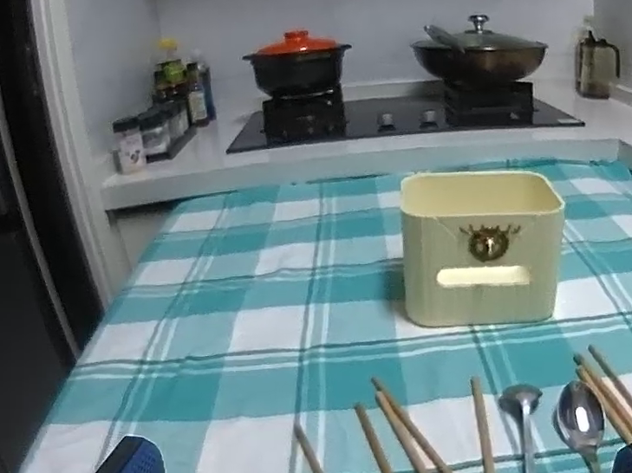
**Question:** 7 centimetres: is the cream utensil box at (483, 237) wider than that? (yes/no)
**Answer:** yes

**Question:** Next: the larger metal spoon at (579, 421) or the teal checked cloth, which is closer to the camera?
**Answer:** larger metal spoon

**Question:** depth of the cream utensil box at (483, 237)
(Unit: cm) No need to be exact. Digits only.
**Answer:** 50

